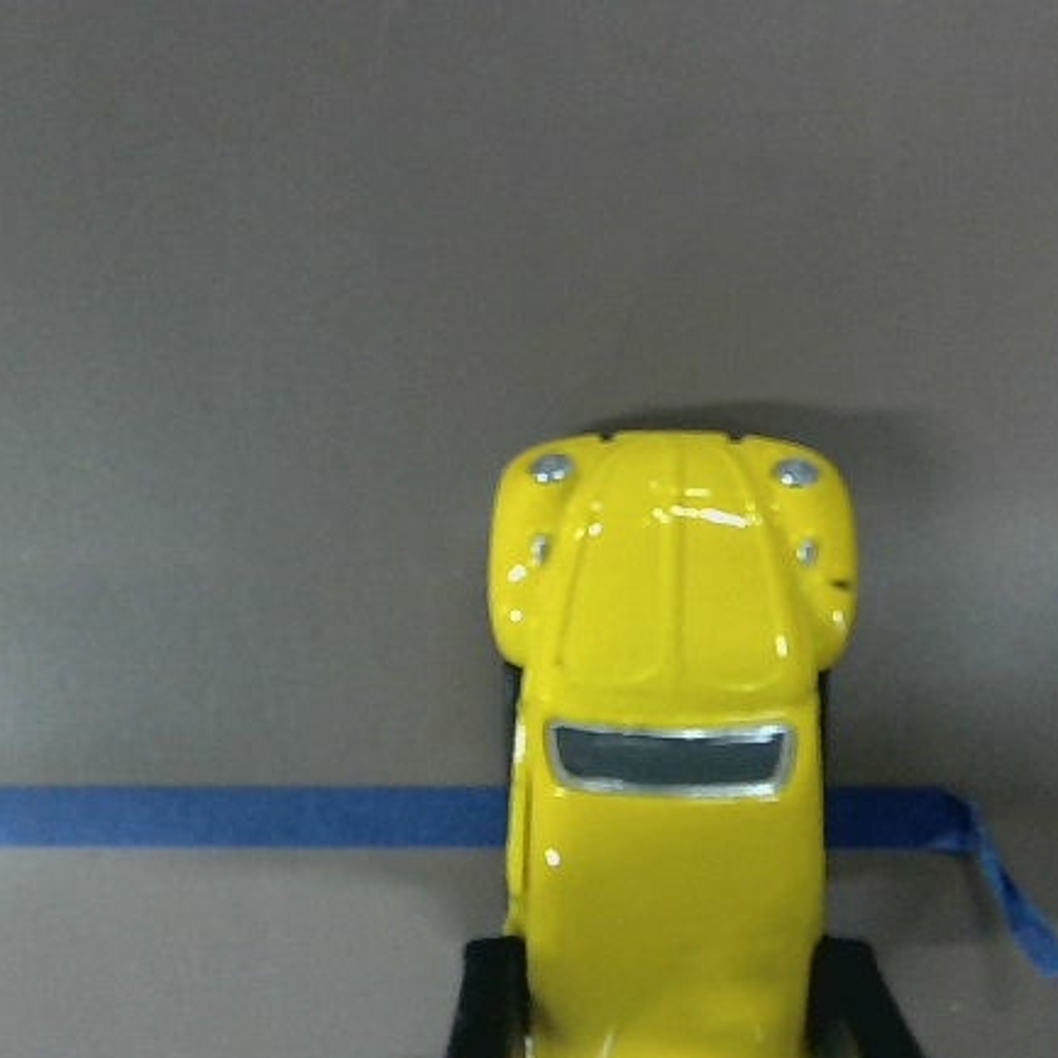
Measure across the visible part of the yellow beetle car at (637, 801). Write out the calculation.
Actual size ≈ 3.8 cm
Endpoints: (511, 801), (819, 801)
Size in the image = 819 - 511 = 308 px
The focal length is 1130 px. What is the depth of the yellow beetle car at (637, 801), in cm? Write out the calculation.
Distance from the camera = focal length × actual size / size in the image = 1130 × 3.8 / 308 = 13.9 cm
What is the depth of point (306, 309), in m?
0.162
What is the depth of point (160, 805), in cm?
17.7
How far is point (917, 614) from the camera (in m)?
0.168
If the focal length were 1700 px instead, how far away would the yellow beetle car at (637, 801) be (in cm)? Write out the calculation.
Distance from the camera = focal length × actual size / size in the image = 1700 × 3.8 / 308 = 21.0 cm
